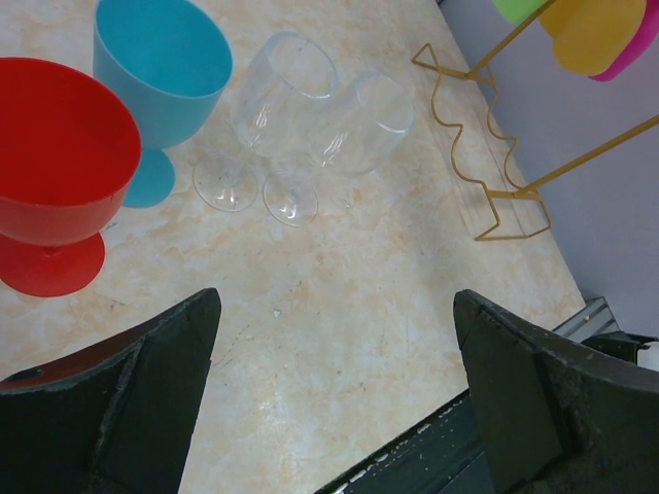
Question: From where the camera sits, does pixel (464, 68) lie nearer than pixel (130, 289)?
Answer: Nope

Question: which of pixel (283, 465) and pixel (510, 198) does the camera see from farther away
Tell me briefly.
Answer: When pixel (283, 465) and pixel (510, 198) are compared by camera distance, the farther is pixel (510, 198).

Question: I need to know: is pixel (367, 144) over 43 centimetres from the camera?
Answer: Nope

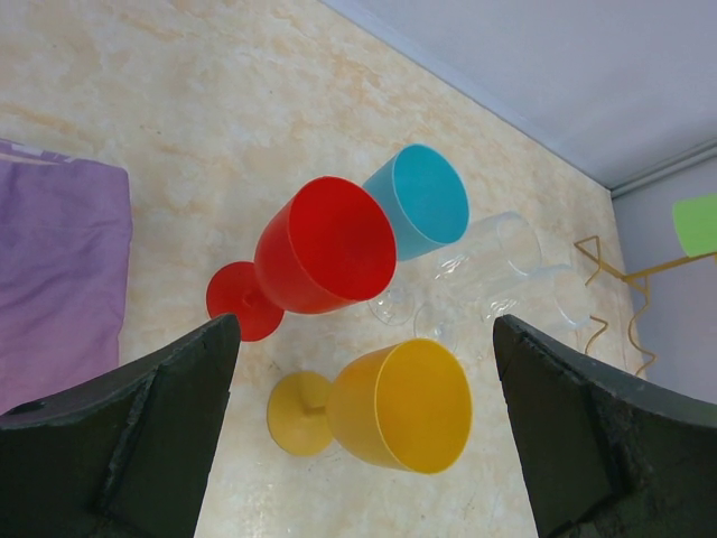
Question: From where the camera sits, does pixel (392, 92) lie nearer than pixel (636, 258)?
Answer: Yep

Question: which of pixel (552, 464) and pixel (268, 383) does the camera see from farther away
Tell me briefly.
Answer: When pixel (552, 464) and pixel (268, 383) are compared by camera distance, the farther is pixel (268, 383).

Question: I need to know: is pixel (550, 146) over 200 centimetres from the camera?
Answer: Nope

